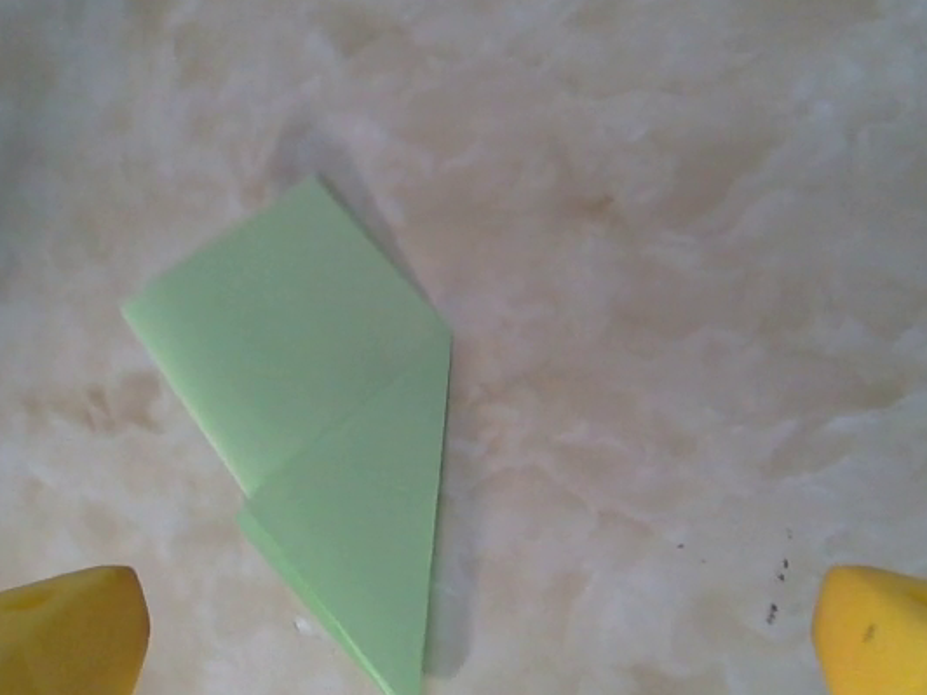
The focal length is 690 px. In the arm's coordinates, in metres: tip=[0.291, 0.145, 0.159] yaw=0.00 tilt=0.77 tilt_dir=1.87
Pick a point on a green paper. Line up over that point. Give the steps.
Green paper: pixel (293, 340)
Spot straight below the gripper: (600, 562)
Offset right in the picture ≈ -0.114 m
Offset up in the picture ≈ 0.084 m
Picture right, in the arm's axes = (cos(yaw), sin(yaw)) = (cos(0.00), sin(0.00)) = (1.000, 0.000)
Picture up, in the arm's axes = (-sin(yaw), cos(yaw)) = (0.000, 1.000)
Move = offset right × picture right + offset up × picture up = -0.114 × (1.000, 0.000) + 0.084 × (0.000, 1.000) = (-0.114, 0.084) m
Target = tip + move = (0.291, 0.145) + (-0.114, 0.084) = (0.177, 0.229) m
Distance to move = √((-0.114)² + 0.084²) = 0.142 m
Lined up before the move (within 0.02 m)? 0.142 ≥ 0.02, so no
